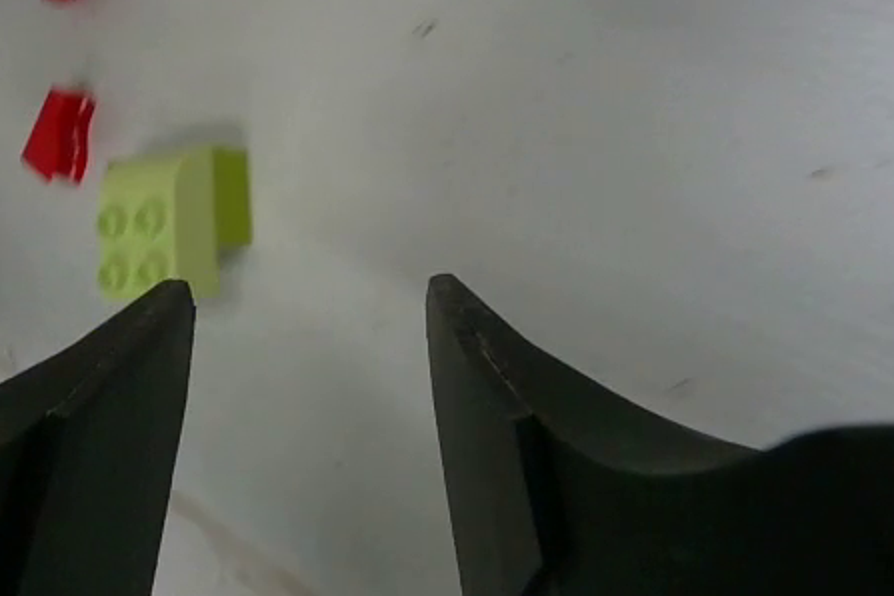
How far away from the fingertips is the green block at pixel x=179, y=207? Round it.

4 in

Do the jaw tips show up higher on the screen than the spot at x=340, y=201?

no

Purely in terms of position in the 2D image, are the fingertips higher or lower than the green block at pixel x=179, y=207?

lower

